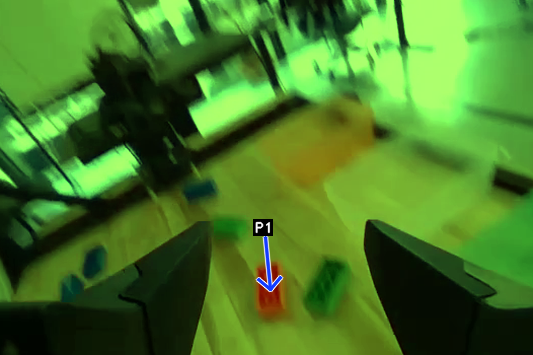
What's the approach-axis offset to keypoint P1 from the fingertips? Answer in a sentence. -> Moving straight along its axis, the tool tip reaches the level of keypoint P1 after 9 inches.
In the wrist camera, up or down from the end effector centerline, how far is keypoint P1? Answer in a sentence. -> In the wrist camera image, the vertical offset of keypoint P1 from the gripper's pointing line is 8 inches down.
